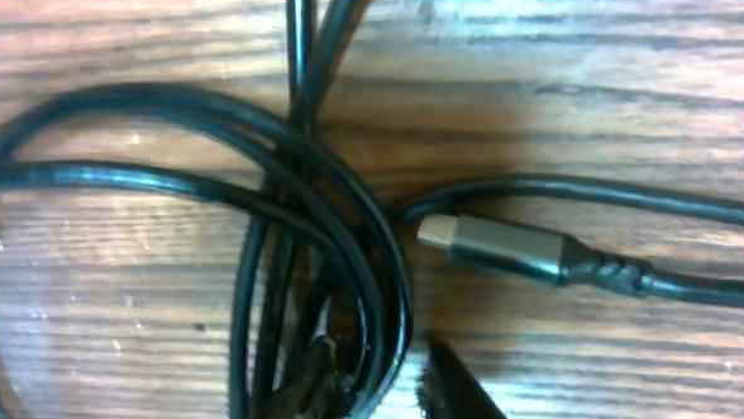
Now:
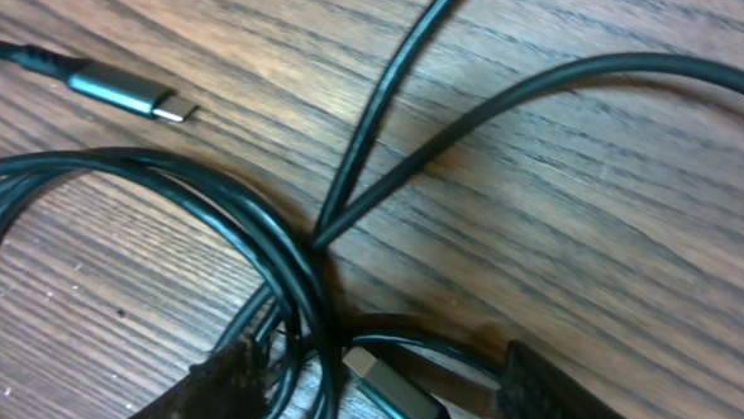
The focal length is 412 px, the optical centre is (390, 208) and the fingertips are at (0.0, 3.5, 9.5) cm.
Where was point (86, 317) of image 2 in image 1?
[167, 351]
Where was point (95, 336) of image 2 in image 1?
[187, 365]
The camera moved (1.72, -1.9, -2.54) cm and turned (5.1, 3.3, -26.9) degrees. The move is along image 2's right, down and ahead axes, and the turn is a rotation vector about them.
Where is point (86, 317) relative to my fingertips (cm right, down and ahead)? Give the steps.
In image 1: (167, 351)
Lens distortion: small
Without the rotation = (167, 351) rotated by (-5.1, -3.3, 26.9) degrees = (78, 267)
Disparity in y = 267 - 317 = -50 px
Pixels from centre = 267 - 208 = 59 px
Depth = (focal length × move down - pixels from centre × move ahead) / disparity = (412 × (-1.9) - 59 × (-2.54)) / (-50) = (-782.8 - (-149.86)) / (-50) = -632.94 / (-50) = 12.7 cm
Right of the camera = (x - centre x) × depth / focal length = (86 - 390) × 12.7 / 412 = -9.4 cm
Down from the camera = (y - centre y) × depth / focal length = (317 - 208) × 12.7 / 412 = 3.4 cm
Offset = (right, down, depth) - fingertips = (-9.4, 3.4, 12.7) - (0.0, 3.5, 9.5) = (-9.4, -0.1, 3.2) cm
Would the fingertips close on that exact spot? no
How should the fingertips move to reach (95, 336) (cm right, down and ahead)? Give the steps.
In image 1: (187, 365)
Lens distortion: small
Without the rotation = (187, 365) rotated by (-5.1, -3.3, 26.9) degrees = (89, 290)
Disparity in y = 290 - 336 = -46 px
Pixels from centre = 290 - 208 = 82 px
Depth = (focal length × move down - pixels from centre × move ahead) / disparity = (412 × (-1.9) - 82 × (-2.54)) / (-46) = (-782.8 - (-208.28)) / (-46) = -574.52 / (-46) = 12.5 cm
Right of the camera ≈ -9.1 cm
Down from the camera ≈ 3.9 cm
Offset = (right, down, depth) - fingertips = (-9.1, 3.9, 12.5) - (0.0, 3.5, 9.5) = (-9.1, 0.4, 3.0) cm
Would the fingertips close on that exact spot? no
